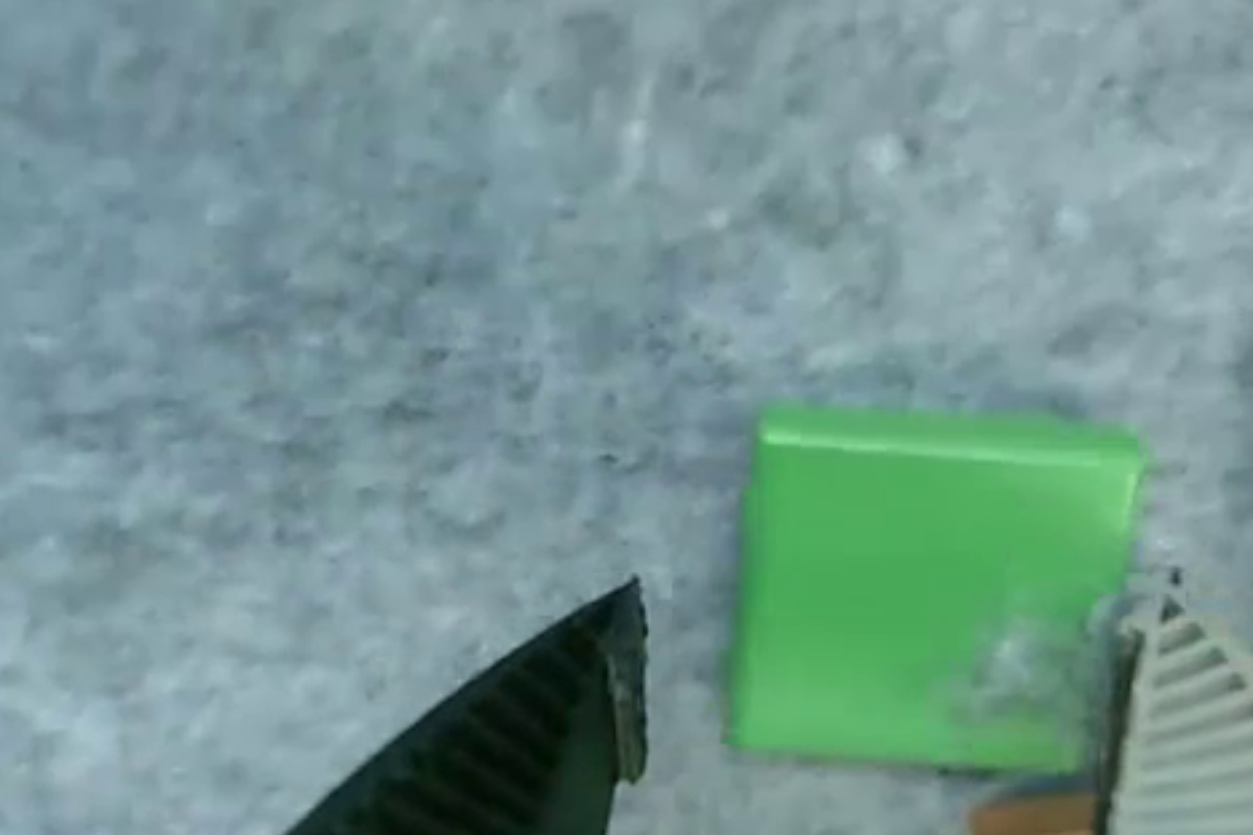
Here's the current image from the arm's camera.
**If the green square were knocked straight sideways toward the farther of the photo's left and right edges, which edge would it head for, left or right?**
left

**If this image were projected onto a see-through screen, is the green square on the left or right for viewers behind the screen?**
left

